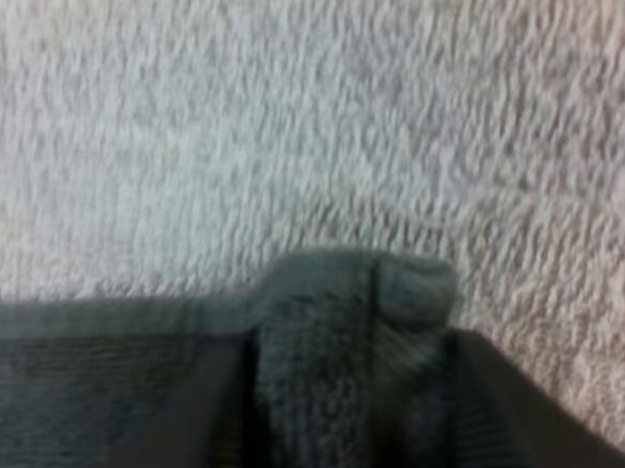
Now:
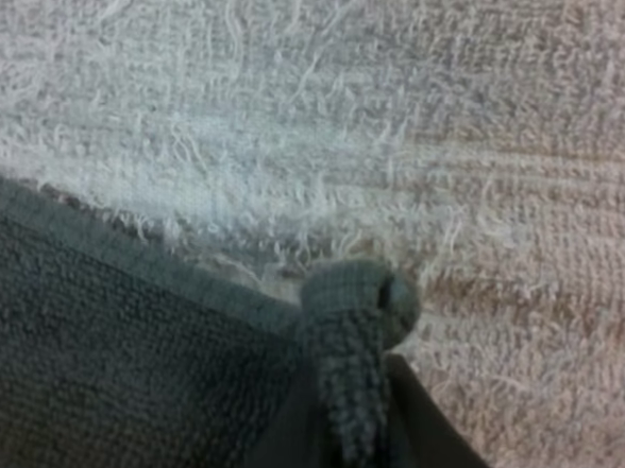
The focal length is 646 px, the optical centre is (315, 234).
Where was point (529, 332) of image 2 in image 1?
out of view
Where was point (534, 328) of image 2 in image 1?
out of view
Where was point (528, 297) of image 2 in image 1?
out of view
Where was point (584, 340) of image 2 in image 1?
out of view
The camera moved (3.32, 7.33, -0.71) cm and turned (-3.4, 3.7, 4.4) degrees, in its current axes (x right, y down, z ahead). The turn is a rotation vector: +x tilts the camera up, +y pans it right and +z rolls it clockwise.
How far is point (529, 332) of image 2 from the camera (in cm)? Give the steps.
In image 1: out of view, so can't triangulate
Depth ≈ 14.7 cm
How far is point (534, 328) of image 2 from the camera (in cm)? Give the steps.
In image 1: out of view, so can't triangulate
Depth ≈ 14.6 cm
